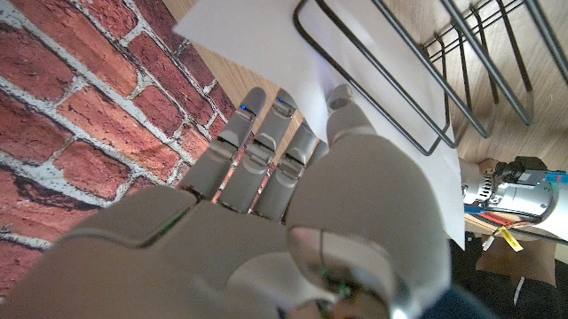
How far does the camera sit from the spot at 482,187? Reply in plain English.
28.5 cm, roughly.
Between the spot at 482,187 and the spot at 170,144, how far is it? Reply in plain English.
About 52.9 cm.
Does the spot at 286,76 fall at a range of less than 31 cm from the camera?
Yes.
Camera distance of the spot at 92,184? Reply in plain English.
30.2 cm or so.
How much distance separates the camera from the spot at 259,175? Reply in plain English.
About 11.9 cm from the camera.
How far apart are the spot at 209,99 and the spot at 259,175 in real space, point to point? Reply in plain English.
Roughly 41.8 cm in a straight line.
